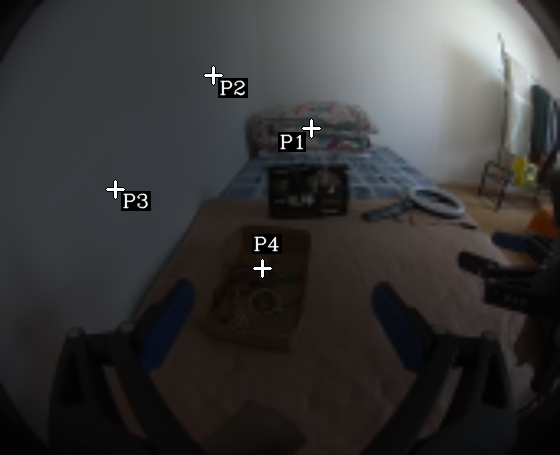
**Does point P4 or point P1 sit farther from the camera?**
point P1

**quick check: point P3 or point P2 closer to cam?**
point P3

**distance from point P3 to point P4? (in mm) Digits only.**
327

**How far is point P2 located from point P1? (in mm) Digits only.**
641

